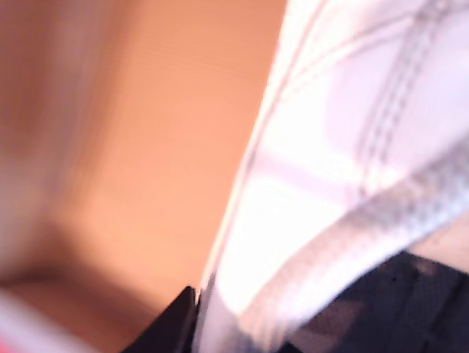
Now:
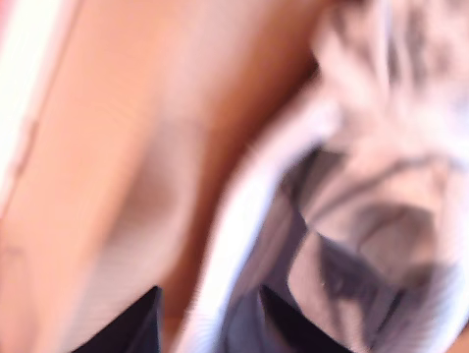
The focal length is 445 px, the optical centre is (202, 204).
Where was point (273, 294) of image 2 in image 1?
on the gripper
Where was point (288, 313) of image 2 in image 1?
on the gripper
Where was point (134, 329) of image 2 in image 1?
on the gripper
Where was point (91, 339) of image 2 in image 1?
on the gripper
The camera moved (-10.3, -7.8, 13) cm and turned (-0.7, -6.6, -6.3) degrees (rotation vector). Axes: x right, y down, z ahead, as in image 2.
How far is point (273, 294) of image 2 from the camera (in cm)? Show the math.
Same point in image 1: it moves with the camera, so can't triangulate
Depth by eye: about 12.3 cm
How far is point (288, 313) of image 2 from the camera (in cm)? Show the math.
Same point in image 1: it moves with the camera, so can't triangulate
Depth by eye: about 11.1 cm
